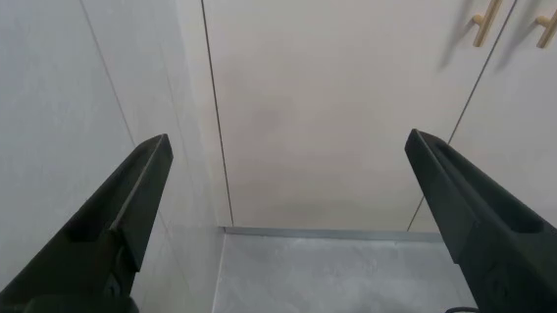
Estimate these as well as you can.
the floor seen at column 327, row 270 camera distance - 0.770 m
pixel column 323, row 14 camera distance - 0.486 m
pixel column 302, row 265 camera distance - 0.773 m
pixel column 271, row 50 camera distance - 0.527 m
